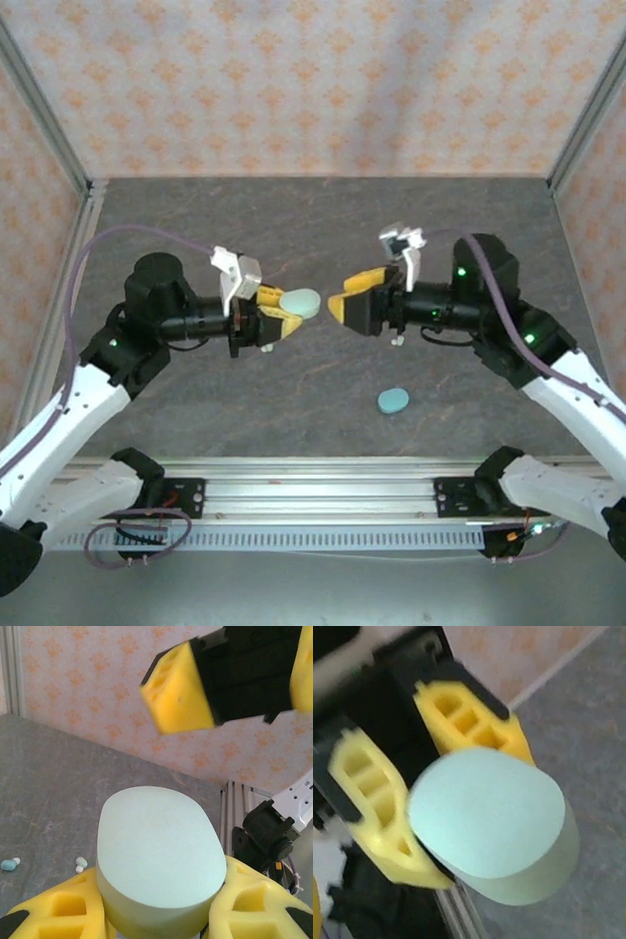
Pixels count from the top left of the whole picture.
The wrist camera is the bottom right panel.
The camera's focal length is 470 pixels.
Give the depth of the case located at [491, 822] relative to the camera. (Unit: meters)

0.139 m

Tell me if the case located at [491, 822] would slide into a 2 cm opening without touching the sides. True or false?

false

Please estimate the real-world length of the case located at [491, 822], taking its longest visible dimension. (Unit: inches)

2.3 in

